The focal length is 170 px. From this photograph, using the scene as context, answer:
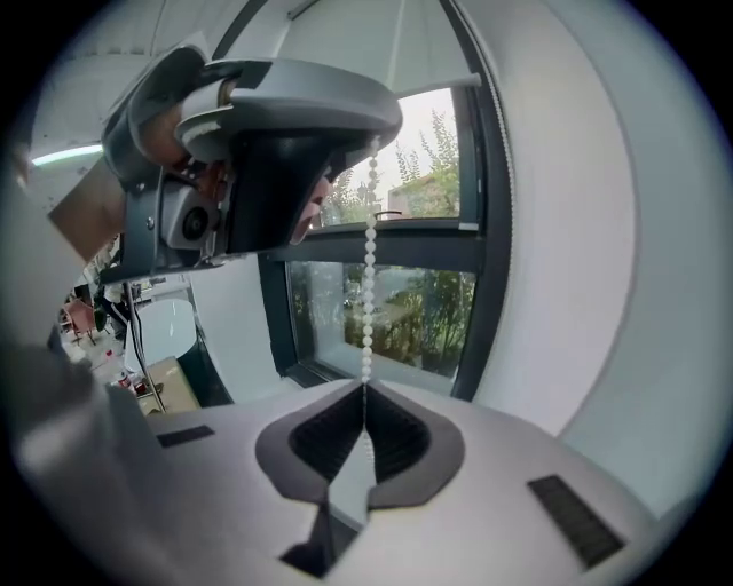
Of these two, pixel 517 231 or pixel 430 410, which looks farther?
pixel 517 231

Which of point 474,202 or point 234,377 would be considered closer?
point 474,202

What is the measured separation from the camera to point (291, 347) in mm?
827

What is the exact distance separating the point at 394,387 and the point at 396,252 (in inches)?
11.67

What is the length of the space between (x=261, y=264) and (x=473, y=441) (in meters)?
0.777

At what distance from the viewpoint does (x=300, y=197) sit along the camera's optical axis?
0.090m

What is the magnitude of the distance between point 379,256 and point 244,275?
0.555m

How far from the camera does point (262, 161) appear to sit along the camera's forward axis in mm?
78

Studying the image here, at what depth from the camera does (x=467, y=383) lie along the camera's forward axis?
0.905 ft

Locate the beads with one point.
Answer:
(370, 286)

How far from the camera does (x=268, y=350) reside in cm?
72.2

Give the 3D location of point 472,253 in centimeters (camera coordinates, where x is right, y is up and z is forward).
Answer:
(18.2, 7.2, 27.4)

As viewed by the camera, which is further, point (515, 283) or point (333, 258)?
point (333, 258)

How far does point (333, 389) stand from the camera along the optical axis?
9.0 cm

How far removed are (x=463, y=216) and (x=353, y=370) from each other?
77.6 centimetres

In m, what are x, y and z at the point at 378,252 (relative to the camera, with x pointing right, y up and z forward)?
(0.021, 0.091, 0.370)

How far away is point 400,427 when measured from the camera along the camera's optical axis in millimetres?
69

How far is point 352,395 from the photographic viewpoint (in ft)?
0.291
